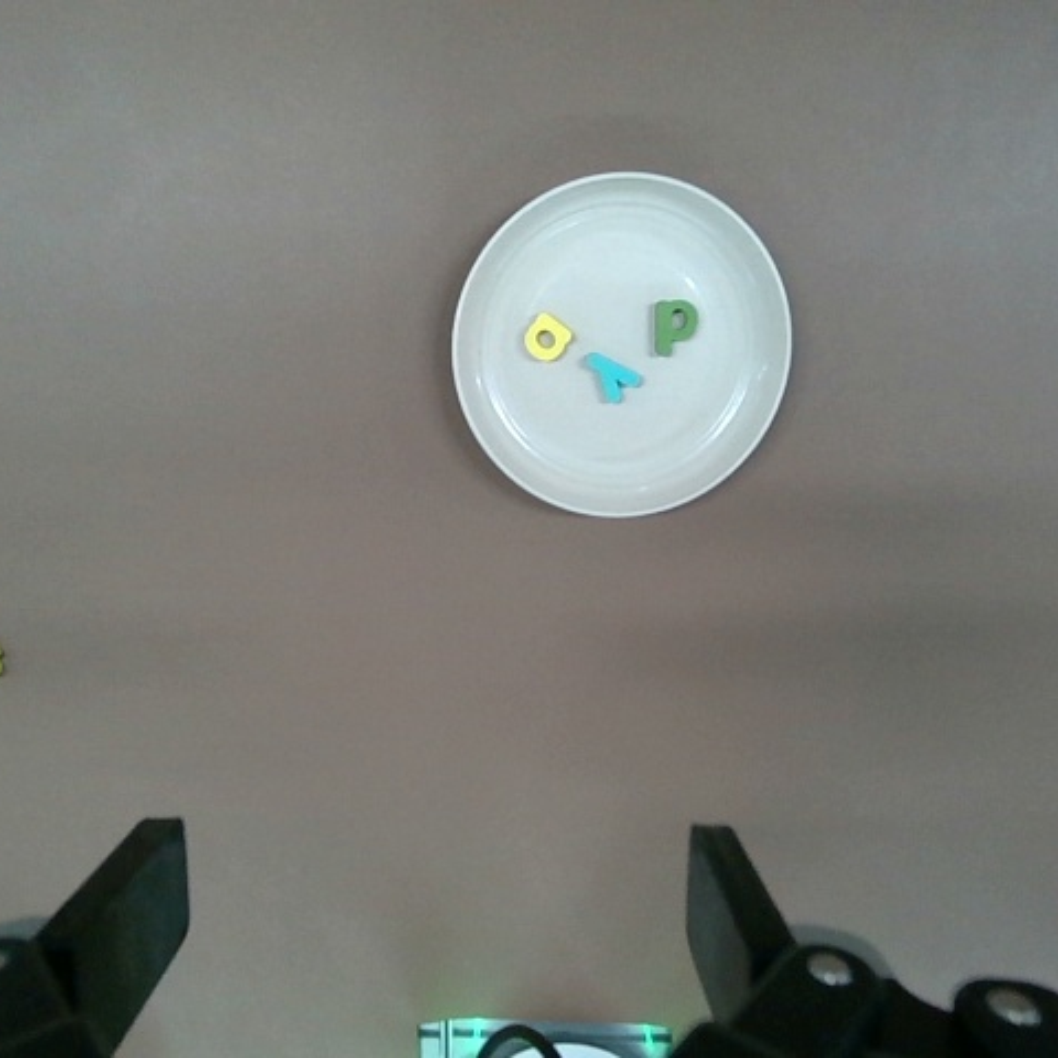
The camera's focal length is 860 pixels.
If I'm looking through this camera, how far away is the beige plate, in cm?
53.3 cm
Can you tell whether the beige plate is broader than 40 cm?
no
